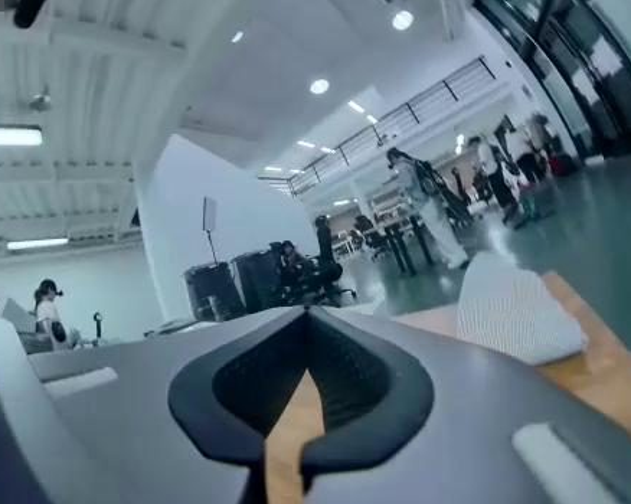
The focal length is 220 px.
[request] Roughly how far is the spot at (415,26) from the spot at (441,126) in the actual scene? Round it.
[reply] 2.8m
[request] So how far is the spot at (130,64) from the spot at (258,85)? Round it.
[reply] 4.9m
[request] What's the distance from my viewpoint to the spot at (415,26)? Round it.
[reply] 3.3m
